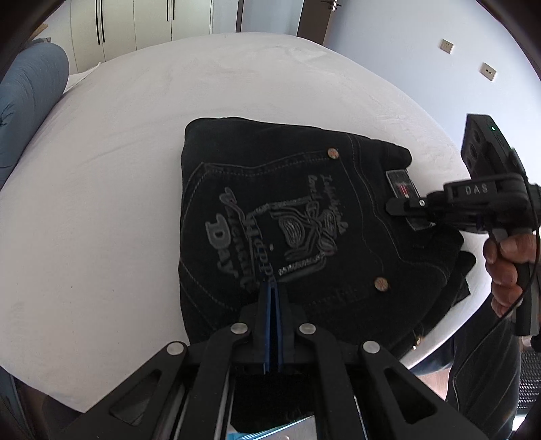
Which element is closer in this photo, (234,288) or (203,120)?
(234,288)

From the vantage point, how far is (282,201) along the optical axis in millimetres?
171

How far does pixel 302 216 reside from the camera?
17.1 centimetres

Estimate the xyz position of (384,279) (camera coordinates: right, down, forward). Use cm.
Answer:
(10.0, 4.2, 16.0)

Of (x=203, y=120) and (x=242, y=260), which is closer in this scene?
(x=242, y=260)

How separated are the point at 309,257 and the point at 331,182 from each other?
78 millimetres

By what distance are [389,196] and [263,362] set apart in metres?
0.215

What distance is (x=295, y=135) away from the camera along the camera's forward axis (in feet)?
0.643

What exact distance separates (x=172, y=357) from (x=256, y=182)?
0.142 m

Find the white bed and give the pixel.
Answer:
(118, 169)

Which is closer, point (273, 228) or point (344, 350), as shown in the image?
point (344, 350)

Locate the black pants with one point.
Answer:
(287, 220)

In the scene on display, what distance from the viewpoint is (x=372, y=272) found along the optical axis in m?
0.163

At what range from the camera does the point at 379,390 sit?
0.042 m

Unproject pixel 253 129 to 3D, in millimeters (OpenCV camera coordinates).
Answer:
(-18, -104, 191)

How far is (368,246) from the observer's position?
0.568 ft

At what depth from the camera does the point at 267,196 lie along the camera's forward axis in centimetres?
16.9

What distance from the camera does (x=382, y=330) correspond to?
0.433 ft

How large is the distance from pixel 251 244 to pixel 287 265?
0.031 m
